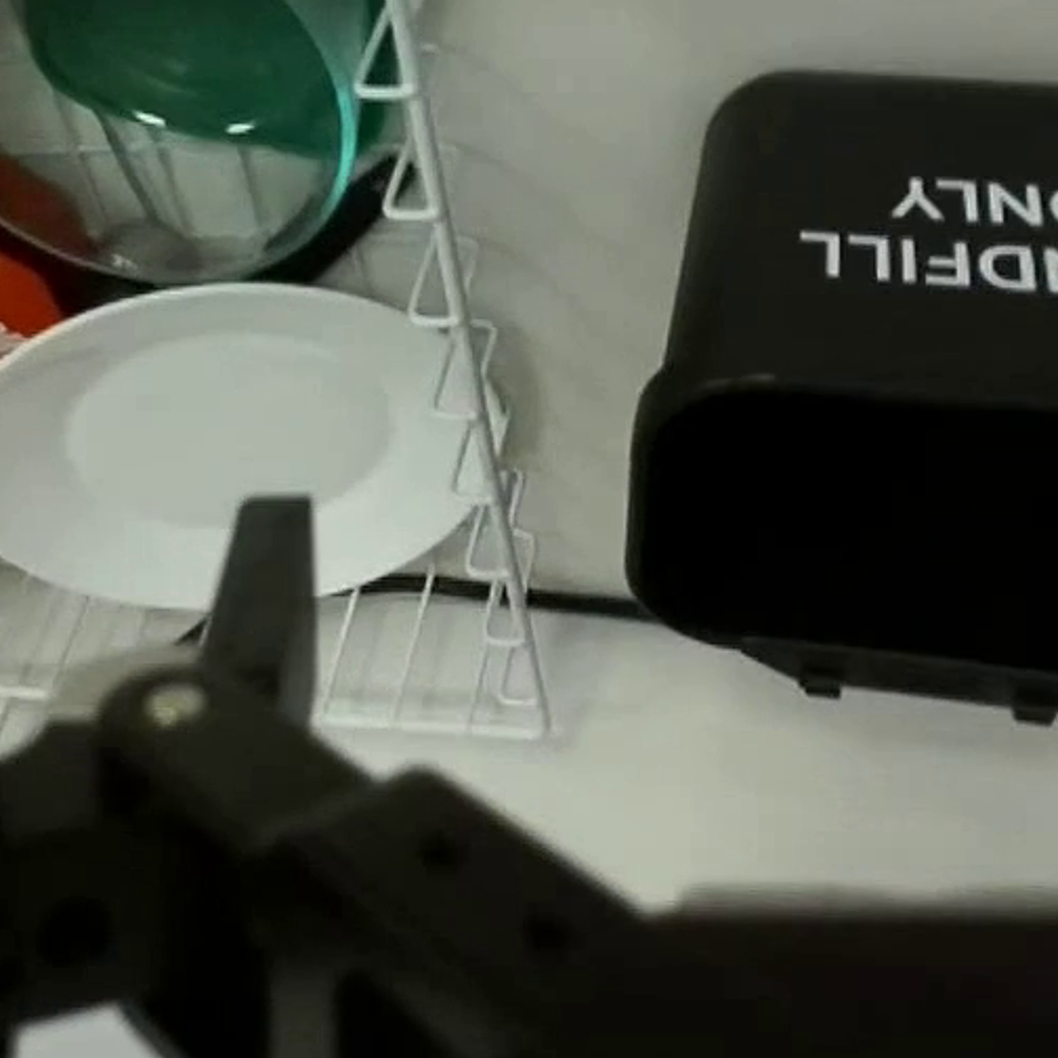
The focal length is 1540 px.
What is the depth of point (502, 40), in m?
0.529
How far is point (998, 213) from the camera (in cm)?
44.5
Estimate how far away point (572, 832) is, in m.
0.681
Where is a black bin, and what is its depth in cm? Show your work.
Location: (979, 147)
Opposite edges: (998, 704), (1033, 85)
Span in pixels = √((1033 − 998)² + (704 − 85)²) = 620 px
Actual span ≈ 19.8 cm
Distance from the camera = focal length × actual span ÷ span in pixels = 1540 × 19.8 ÷ 620 = 49.2 cm
